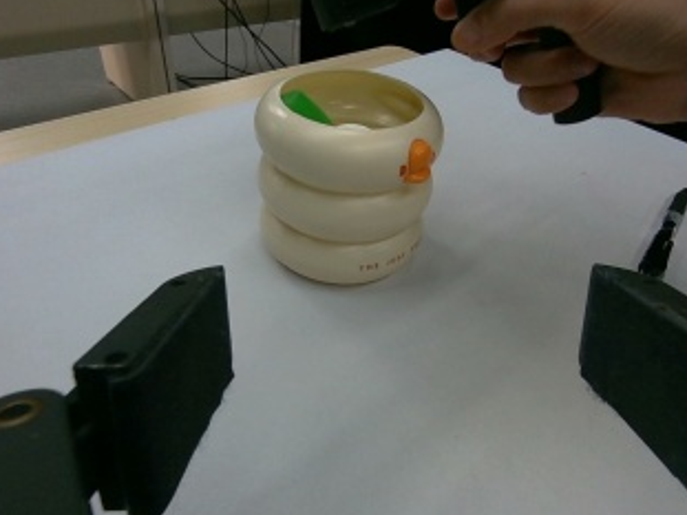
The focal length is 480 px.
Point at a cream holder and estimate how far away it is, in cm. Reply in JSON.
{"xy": [343, 171], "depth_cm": 23.0}
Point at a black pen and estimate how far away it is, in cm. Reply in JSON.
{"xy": [679, 204], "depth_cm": 37.9}
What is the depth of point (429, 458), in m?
0.21
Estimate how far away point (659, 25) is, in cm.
20.3
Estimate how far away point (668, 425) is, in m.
0.08
